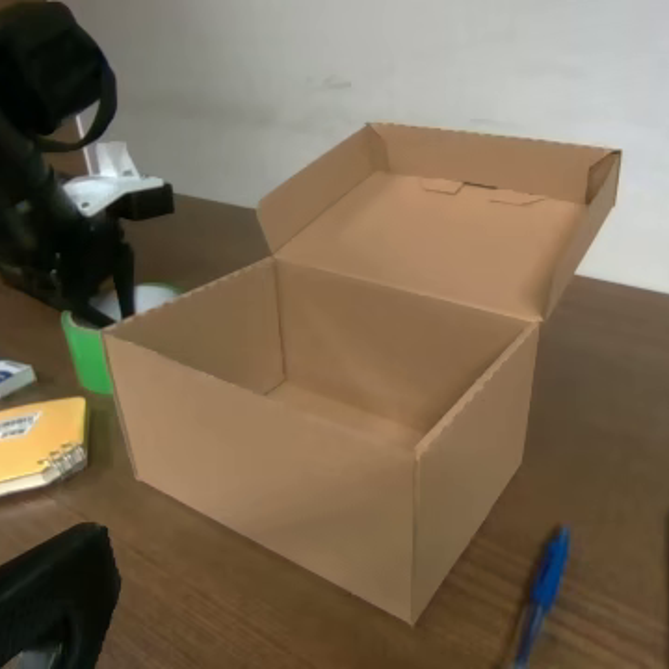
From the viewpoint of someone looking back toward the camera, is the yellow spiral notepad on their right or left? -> right
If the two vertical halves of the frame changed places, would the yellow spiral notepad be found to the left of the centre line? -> no
